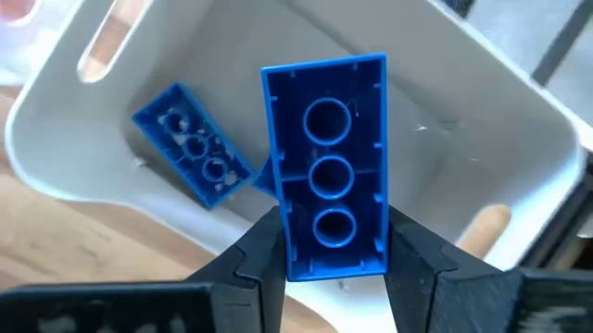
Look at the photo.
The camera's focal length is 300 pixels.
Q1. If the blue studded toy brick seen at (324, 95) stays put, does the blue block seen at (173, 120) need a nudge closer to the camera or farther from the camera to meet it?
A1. Closer

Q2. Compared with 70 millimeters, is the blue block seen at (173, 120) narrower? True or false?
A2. True

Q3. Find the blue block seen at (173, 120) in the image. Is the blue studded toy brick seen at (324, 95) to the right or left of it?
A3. Right

